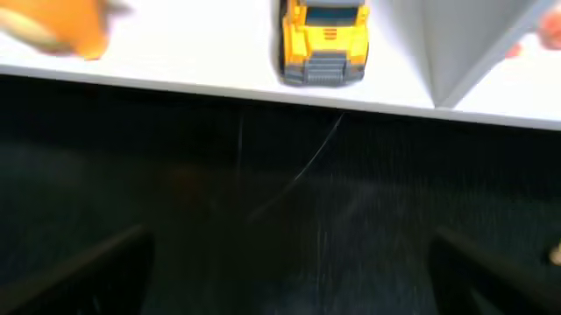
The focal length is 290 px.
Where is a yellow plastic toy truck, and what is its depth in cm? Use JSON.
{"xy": [324, 39], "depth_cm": 17.5}
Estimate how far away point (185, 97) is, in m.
0.329
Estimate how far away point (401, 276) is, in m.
0.249
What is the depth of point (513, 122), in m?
0.211
